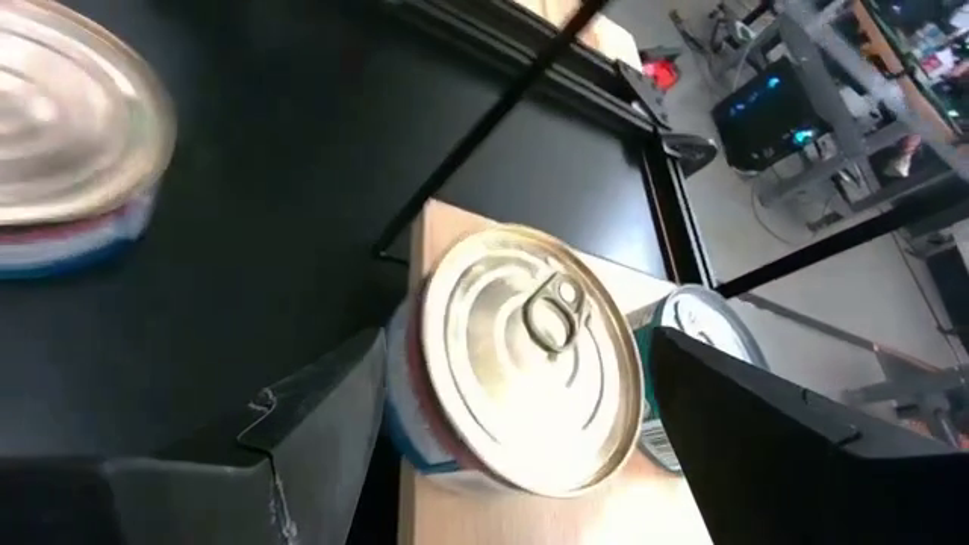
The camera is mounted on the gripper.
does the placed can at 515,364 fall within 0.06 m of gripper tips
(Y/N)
Y
